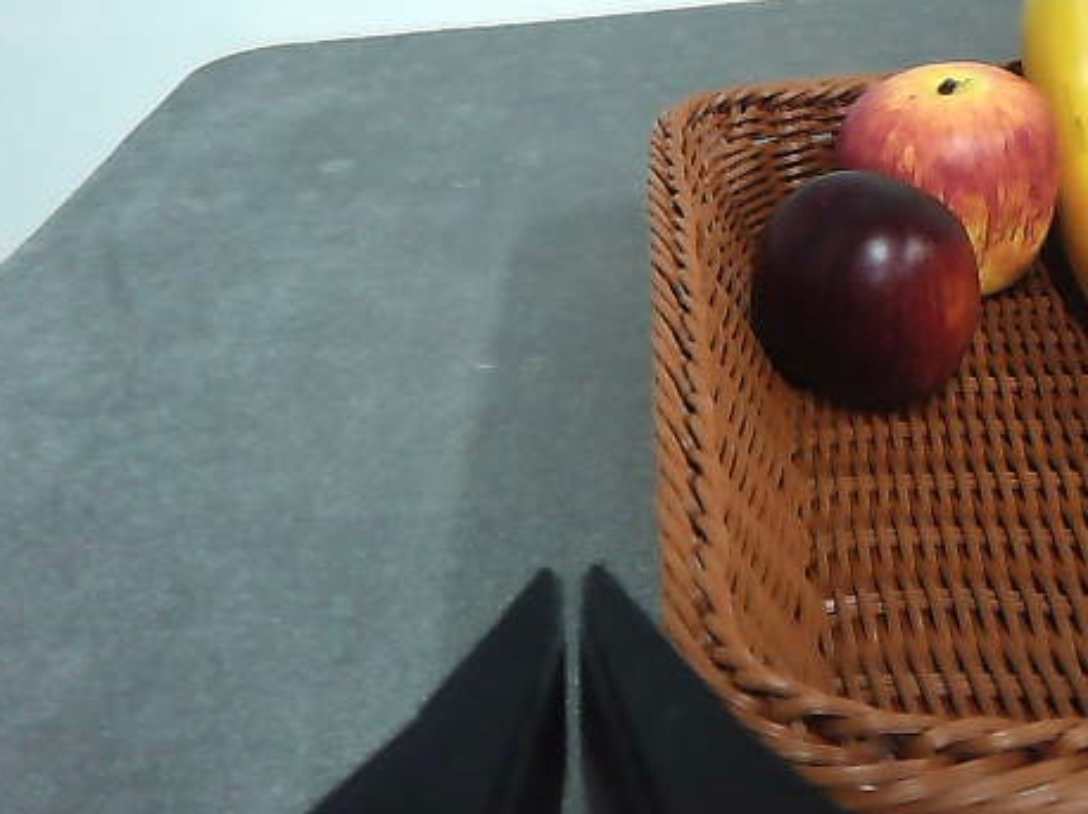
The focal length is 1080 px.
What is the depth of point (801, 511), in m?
0.280
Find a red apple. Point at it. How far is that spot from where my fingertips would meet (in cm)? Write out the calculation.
Where the fingertips would meet: pixel (582, 599), depth ≈ 12.3 cm
Red apple: pixel (965, 131), depth ≈ 32.2 cm
Forward = object depth - fingertip depth = 32.2 - 12.3 = 19.9 cm
Right of the fingertips ≈ 11.6 cm
Down from the fingertips ≈ -9.2 cm
Total distance = √(forward² + right² + down²) = √(19.9² + 11.6² + (-9.2)²) = 24.8 cm
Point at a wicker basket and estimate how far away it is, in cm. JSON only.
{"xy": [996, 606], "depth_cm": 25.1}
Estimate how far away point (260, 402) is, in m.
0.367
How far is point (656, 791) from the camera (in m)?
0.078
